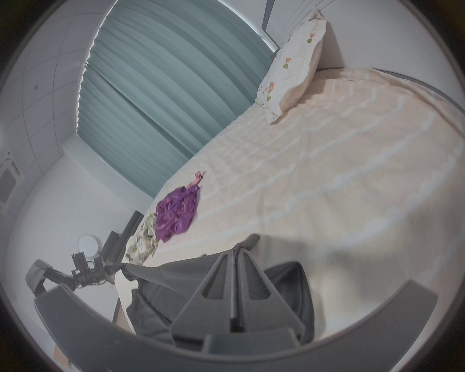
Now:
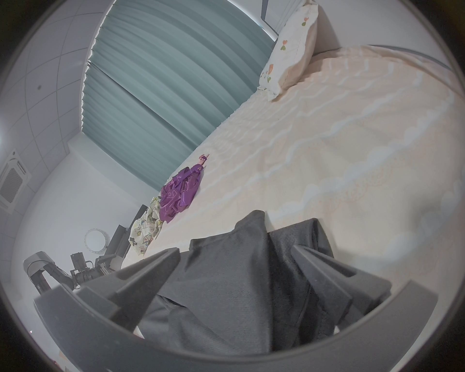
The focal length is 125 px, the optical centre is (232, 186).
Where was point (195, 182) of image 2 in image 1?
[191, 204]
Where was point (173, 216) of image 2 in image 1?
[170, 236]
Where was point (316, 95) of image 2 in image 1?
[319, 127]
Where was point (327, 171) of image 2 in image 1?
[325, 233]
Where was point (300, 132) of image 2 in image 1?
[302, 176]
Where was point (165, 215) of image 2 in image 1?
[162, 236]
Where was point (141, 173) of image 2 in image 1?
[135, 179]
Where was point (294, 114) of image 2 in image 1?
[295, 149]
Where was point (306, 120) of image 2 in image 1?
[309, 162]
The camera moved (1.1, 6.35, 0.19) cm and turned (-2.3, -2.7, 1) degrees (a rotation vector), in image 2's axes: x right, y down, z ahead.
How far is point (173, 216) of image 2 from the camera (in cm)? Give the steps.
Match in image 1: (170, 236)
Lens distortion: too large to triangulate
Estimated depth ≈ 43.0 cm
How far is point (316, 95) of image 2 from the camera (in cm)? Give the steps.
Match in image 1: (319, 127)
Lens distortion: too large to triangulate
Estimated depth ≈ 20.8 cm
